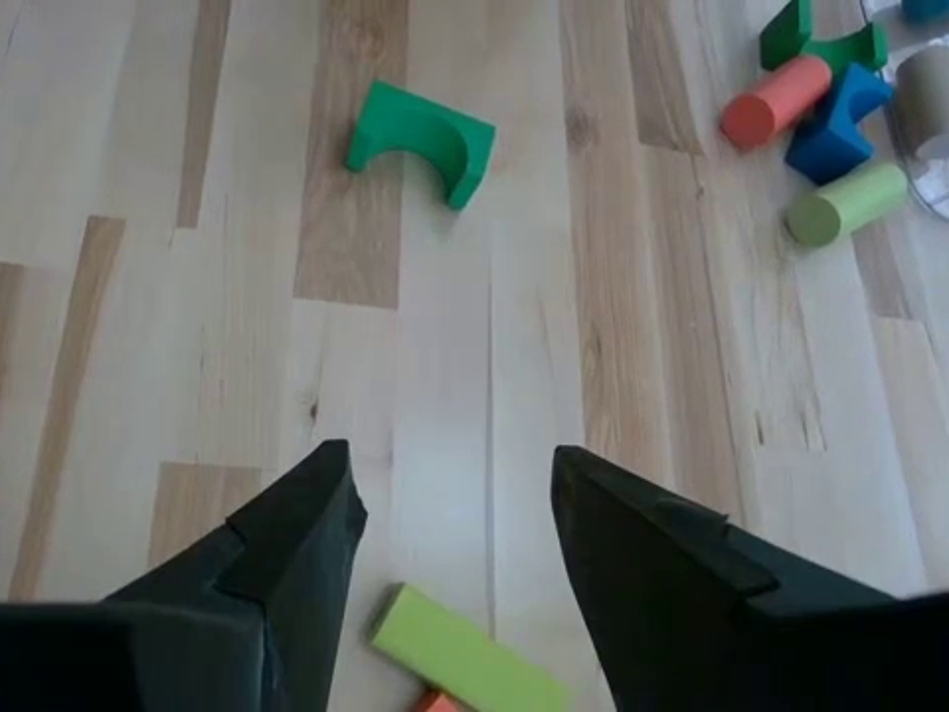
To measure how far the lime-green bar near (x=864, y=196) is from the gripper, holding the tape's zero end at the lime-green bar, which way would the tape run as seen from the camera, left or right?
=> Left.
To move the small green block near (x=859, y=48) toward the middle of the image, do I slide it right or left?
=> Left.
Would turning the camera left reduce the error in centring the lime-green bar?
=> No.
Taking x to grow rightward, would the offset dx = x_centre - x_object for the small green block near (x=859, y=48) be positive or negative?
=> Negative.
